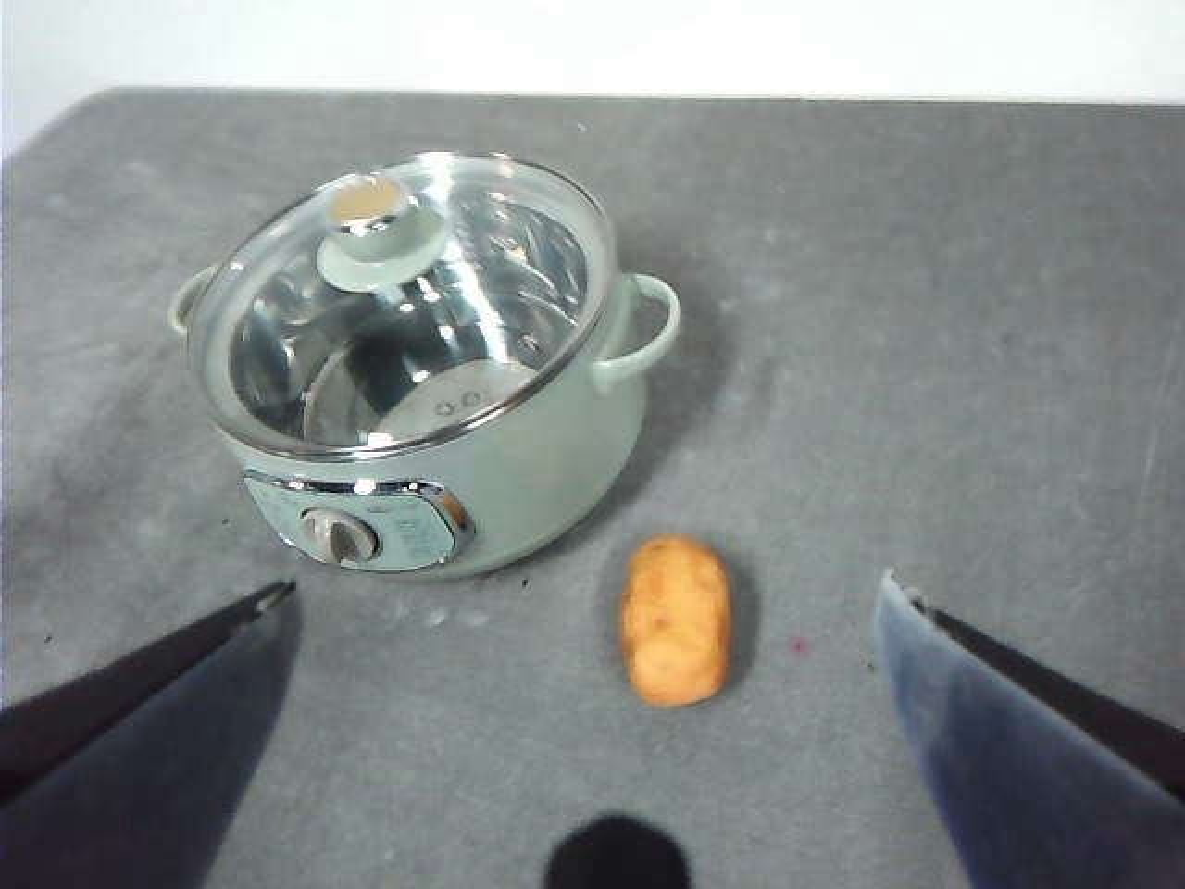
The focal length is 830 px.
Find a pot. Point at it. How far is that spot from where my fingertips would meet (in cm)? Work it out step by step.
Where the fingertips would meet: at (606, 602), depth ≈ 13.4 cm
Pot: at (480, 473), depth ≈ 40.5 cm
Ahead = object depth - fingertip depth = 40.5 - 13.4 = 27.1 cm
Right of the fingertips ≈ -6.2 cm
Down from the fingertips ≈ -1.1 cm
Straight-line distance = √(ahead² + right² + down²) = √(27.1² + (-6.2)² + (-1.1)²) = 27.8 cm
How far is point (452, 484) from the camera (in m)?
0.40
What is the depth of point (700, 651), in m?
0.40
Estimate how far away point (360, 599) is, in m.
0.50
